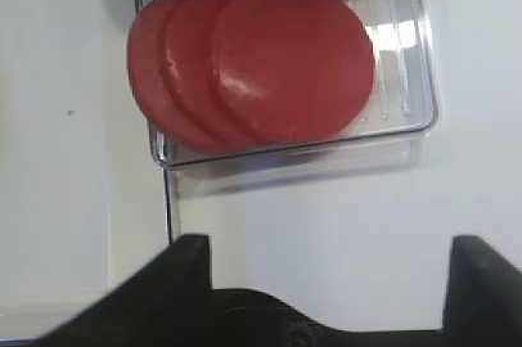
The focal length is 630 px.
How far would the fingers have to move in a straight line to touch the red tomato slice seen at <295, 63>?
The straight-line distance between the gripper tips and the red tomato slice seen at <295, 63> is 0.184 m.
